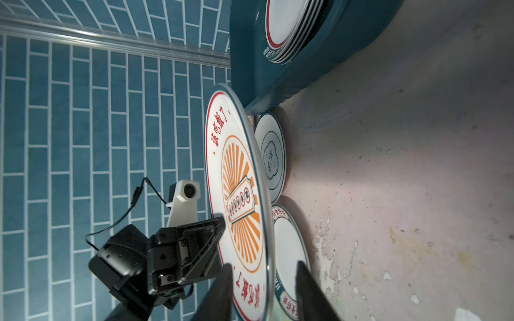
### if the hand moves 30 mm straight ahead, does it still fall short of the plate at <240, 201>
Answer yes or no.
Yes.

### Which side would I find the plate at <240, 201> on relative to my fingers, left or right?
left

